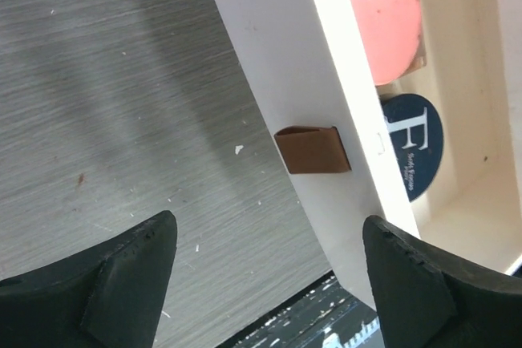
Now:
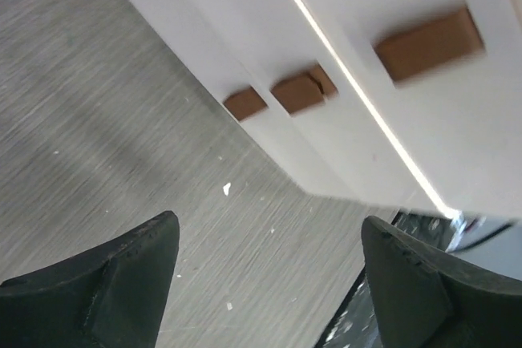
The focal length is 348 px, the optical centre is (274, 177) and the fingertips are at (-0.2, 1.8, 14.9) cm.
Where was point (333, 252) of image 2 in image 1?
[301, 249]
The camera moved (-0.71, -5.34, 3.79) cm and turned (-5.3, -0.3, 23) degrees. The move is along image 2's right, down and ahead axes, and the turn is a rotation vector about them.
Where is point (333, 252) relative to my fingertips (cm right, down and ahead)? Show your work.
In image 1: (301, 249)
Lens distortion: small
Without the rotation = (301, 249) rotated by (5.3, 0.3, -23) degrees = (322, 201)
Disparity in y = 201 - 252 = -51 px
Pixels from centre = 201 - 177 = 24 px
Depth = (focal length * move down - pixels from centre * move ahead) / disparity = (348 * (-5.34) - 24 * 3.79) / (-51) = (-1858.32 - 90.96) / (-51) = -1949.28 / (-51) = 38.2 cm
Right of the camera = (x - centre x) * depth / focal length = (333 - 274) * 38.2 / 348 = 6.5 cm
Down from the camera = (y - centre y) * depth / focal length = (252 - 177) * 38.2 / 348 = 8.2 cm
Offset = (right, down, depth) - fingertips = (6.5, 8.2, 38.2) - (-0.2, 1.8, 14.9) = (6.7, 6.4, 23.3) cm
Between the fingers? no
